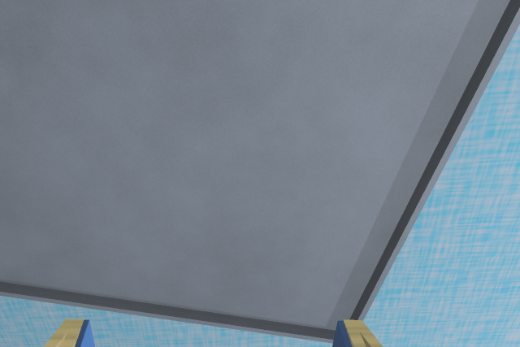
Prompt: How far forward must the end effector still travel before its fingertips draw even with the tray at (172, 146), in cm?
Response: 12.1 cm

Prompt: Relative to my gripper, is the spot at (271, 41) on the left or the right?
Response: Right

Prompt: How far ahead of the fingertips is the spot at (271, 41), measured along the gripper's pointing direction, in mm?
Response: 120 mm

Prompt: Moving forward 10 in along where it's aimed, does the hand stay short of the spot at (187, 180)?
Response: No

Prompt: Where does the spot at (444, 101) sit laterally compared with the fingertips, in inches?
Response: Right 4.0 in

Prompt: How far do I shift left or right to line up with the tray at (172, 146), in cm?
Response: Left 1.9 cm

